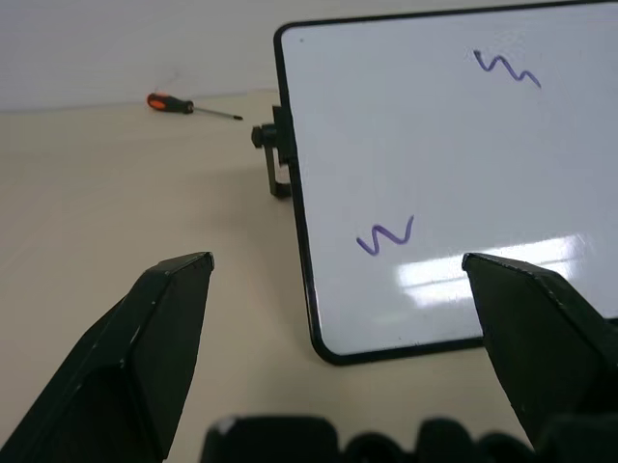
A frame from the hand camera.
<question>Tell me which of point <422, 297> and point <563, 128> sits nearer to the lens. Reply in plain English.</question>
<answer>Point <422, 297> is the nearer one.</answer>
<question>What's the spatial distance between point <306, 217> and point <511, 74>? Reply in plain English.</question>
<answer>The distance is about 16.3 centimeters.</answer>
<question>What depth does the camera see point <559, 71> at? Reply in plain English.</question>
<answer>That's 24.3 centimeters.</answer>
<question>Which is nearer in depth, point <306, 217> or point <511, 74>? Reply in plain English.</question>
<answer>Should be point <306, 217>.</answer>
